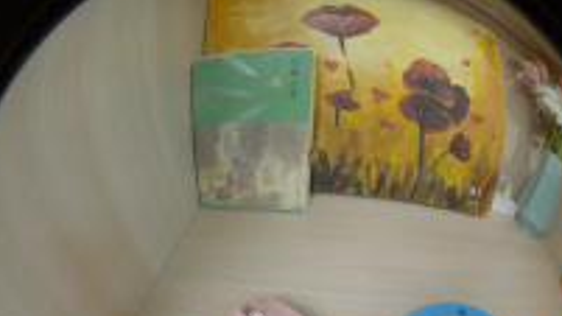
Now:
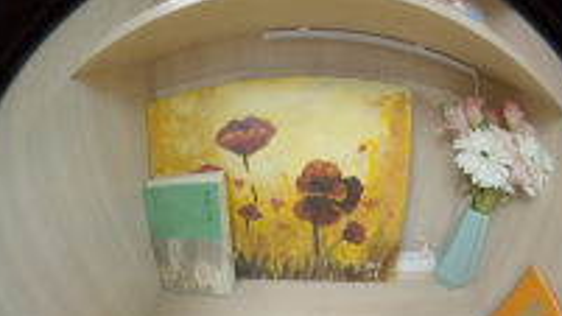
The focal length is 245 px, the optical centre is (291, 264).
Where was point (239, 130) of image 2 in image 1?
[333, 14]
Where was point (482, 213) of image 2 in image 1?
[560, 159]
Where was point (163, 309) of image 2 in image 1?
[199, 229]
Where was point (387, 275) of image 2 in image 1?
[484, 207]
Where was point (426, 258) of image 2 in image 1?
[508, 202]
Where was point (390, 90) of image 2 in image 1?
[480, 28]
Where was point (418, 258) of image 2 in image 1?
[502, 200]
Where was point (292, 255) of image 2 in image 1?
[391, 163]
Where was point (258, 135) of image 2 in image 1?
[358, 22]
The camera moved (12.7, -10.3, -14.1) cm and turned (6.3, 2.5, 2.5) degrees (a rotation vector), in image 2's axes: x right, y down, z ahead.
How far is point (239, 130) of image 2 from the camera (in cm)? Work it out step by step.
Same point in image 1: (333, 14)
Lens distortion: too large to triangulate
Estimated depth ≈ 37.2 cm
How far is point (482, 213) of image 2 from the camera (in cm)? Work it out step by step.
Same point in image 1: (560, 159)
Lens distortion: too large to triangulate
Estimated depth ≈ 34.6 cm
